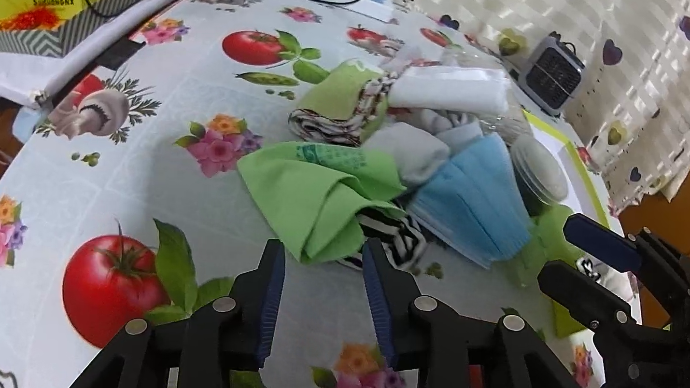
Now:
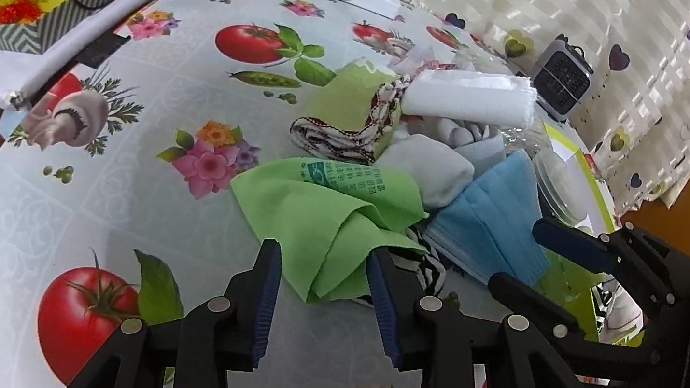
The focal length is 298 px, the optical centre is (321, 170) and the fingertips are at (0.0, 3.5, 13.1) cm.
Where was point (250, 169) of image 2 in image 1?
[253, 152]
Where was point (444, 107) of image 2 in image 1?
[426, 99]
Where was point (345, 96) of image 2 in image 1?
[335, 91]
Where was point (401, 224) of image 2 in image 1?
[382, 196]
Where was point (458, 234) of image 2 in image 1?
[439, 209]
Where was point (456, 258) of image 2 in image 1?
[439, 232]
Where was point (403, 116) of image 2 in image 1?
[391, 108]
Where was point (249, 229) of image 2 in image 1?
[252, 202]
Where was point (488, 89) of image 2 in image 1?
[465, 81]
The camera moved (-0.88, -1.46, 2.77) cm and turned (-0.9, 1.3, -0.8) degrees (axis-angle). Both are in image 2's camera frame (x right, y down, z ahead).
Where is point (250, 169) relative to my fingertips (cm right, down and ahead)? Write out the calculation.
Same point in image 1: (253, 152)
Lens distortion: small
Corrected for the turn = (253, 152) rotated by (0.9, -1.3, 0.8) degrees = (246, 146)
Shift in y = 146 − 169 = -23 px
Pixels from centre = 146 − 170 = -24 px
Depth = (focal length × move down − pixels from centre × move ahead) / shift = (298 × (-1.46) − (-24) × 2.77) / (-23) = (-435.08 − (-66.48)) / (-23) = -368.6 / (-23) = 16.0 cm
Right of the camera = (x − centre x) × depth / focal length = (250 − 321) × 16.0 / 298 = -3.8 cm
Down from the camera = (y − centre y) × depth / focal length = (169 − 170) × 16.0 / 298 = -0.1 cm
Offset = (right, down, depth) − fingertips = (-3.8, -0.1, 16.0) − (0.0, 3.5, 13.1) = (-3.8, -3.6, 2.9) cm
Between the fingers? no
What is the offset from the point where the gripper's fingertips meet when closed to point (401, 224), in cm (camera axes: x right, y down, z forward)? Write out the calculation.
Same point in image 1: (382, 196)
Lens distortion: small
Corrected for the turn = (382, 196) rotated by (0.9, -1.3, 0.8) degrees = (375, 192)
Shift in y = 192 − 224 = -32 px
Pixels from centre = 192 − 170 = 22 px
Depth = (focal length × move down − pixels from centre × move ahead) / shift = (298 × (-1.46) − 22 × 2.77) / (-32) = (-435.08 − 60.94) / (-32) = -496.02 / (-32) = 15.5 cm
Right of the camera ≈ 4.3 cm
Down from the camera ≈ 2.9 cm
Offset = (right, down, depth) − fingertips = (4.3, 2.9, 15.5) − (0.0, 3.5, 13.1) = (4.3, -0.6, 2.4) cm
Between the fingers? no
